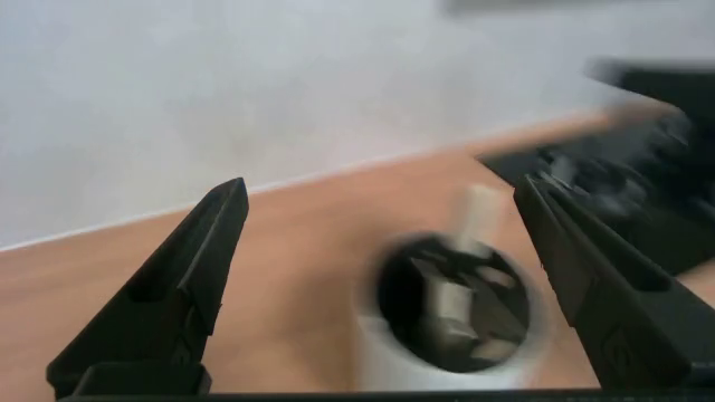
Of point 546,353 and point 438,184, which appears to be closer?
point 546,353

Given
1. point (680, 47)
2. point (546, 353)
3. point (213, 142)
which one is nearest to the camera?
point (546, 353)

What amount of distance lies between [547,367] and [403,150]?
0.533 meters

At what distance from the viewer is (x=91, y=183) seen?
60.7 centimetres

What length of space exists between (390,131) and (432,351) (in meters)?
0.592

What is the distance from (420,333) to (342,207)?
0.447 metres

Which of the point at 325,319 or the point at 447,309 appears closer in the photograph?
the point at 447,309

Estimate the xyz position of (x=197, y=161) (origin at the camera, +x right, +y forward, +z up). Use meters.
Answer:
(-0.296, 0.662, 0.077)

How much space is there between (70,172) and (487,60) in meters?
0.839

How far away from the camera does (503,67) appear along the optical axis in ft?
2.749

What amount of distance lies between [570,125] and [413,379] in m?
1.025

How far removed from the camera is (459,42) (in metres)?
0.749

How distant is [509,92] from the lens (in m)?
0.895

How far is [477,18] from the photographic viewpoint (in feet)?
2.405

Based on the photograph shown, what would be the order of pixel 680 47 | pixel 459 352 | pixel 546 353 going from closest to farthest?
1. pixel 459 352
2. pixel 546 353
3. pixel 680 47

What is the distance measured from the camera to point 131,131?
586mm

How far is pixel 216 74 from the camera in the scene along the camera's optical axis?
0.588 metres

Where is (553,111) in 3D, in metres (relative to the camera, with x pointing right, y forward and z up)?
(0.552, 1.016, 0.260)

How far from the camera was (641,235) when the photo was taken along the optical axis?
27.70 inches

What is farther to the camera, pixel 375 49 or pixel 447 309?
pixel 375 49

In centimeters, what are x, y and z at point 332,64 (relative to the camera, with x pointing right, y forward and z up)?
(-4.7, 66.0, 25.4)

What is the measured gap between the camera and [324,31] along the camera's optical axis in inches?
24.47

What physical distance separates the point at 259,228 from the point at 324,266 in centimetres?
15.3
